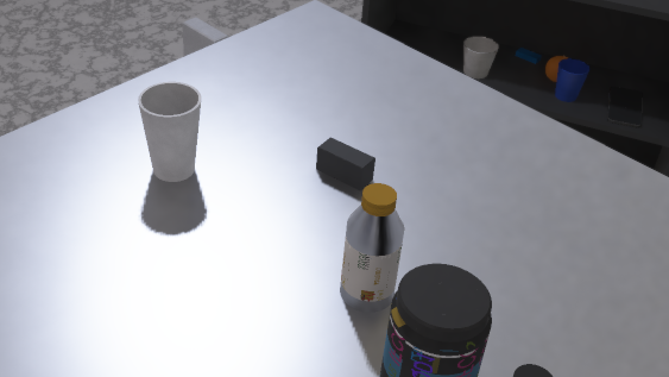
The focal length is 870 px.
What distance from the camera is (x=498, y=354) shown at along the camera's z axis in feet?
2.610

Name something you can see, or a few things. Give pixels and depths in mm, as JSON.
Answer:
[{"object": "bottle", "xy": [372, 250], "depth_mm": 771}, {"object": "box", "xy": [345, 163], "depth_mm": 949}, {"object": "cup", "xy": [171, 131], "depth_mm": 894}]

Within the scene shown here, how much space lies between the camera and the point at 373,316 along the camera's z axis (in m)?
0.818

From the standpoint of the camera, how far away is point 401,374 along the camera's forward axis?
27.56 inches

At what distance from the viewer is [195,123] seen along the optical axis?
35.78 inches

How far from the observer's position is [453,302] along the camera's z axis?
0.676 metres

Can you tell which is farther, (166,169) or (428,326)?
(166,169)

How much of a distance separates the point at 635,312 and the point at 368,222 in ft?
0.918

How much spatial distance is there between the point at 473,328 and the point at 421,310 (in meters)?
0.040

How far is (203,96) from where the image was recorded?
1.079 meters

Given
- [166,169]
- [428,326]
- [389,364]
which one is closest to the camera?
[428,326]

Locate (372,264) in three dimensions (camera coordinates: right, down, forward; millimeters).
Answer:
(34, 68, 782)

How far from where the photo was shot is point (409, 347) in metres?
0.677

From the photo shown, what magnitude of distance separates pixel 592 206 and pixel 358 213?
32.1 centimetres

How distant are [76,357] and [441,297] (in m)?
0.325

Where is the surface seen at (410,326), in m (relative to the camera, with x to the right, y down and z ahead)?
(0.057, 0.105, 0.669)

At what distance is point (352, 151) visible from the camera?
959mm
